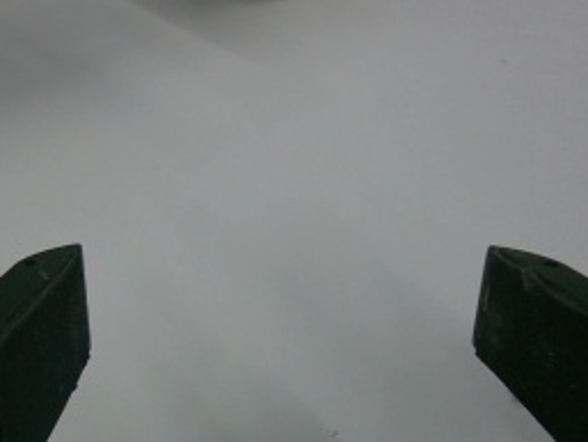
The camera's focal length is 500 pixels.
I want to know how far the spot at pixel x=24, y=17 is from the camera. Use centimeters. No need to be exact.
31 centimeters.
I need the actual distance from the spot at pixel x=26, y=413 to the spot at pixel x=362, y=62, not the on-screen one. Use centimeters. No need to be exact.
23 centimeters.
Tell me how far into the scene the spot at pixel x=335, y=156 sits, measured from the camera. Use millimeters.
214 millimeters.
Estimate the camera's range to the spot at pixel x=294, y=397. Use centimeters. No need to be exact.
15 centimeters.
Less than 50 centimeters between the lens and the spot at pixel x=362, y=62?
Yes.
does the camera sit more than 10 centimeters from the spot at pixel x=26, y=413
No.
